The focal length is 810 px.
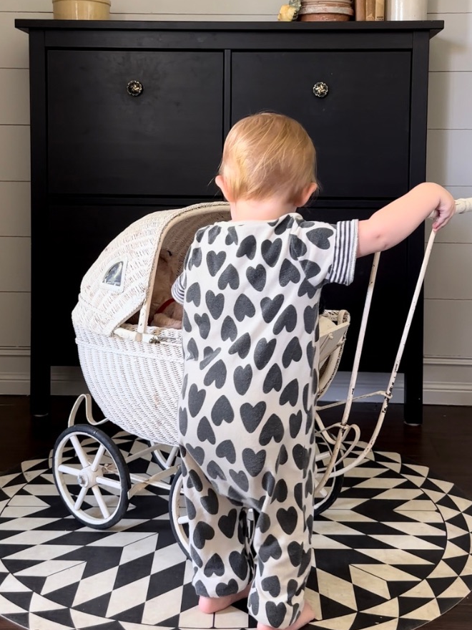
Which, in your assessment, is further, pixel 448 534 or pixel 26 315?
pixel 26 315

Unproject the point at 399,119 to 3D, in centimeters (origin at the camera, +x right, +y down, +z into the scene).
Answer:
(56, -66, 276)

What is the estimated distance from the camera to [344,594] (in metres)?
1.70

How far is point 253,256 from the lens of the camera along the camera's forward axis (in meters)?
1.44

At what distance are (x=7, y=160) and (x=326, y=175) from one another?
1.28 metres

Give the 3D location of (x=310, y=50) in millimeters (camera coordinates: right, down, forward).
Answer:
(252, -891, 2740)

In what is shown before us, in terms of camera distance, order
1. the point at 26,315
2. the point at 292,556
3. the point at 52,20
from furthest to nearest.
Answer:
the point at 26,315, the point at 52,20, the point at 292,556

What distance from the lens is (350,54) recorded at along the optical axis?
8.98 ft

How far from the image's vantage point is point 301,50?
2.74m

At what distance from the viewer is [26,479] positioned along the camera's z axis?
2.33m

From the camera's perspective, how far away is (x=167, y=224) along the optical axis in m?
1.86

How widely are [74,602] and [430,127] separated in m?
2.22

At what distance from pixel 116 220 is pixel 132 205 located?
76 mm

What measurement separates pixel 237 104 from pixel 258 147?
1.36 meters

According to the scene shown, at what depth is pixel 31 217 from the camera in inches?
116

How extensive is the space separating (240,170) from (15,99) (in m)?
1.95

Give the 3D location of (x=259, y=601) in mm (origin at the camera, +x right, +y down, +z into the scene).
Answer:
(43, 531, 1521)

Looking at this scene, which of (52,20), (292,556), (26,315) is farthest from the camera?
(26,315)

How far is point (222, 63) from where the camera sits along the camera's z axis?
2.76m

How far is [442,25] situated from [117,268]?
1.50 meters

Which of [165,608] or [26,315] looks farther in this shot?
[26,315]

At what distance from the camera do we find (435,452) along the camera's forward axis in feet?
8.56

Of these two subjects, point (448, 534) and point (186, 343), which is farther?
point (448, 534)
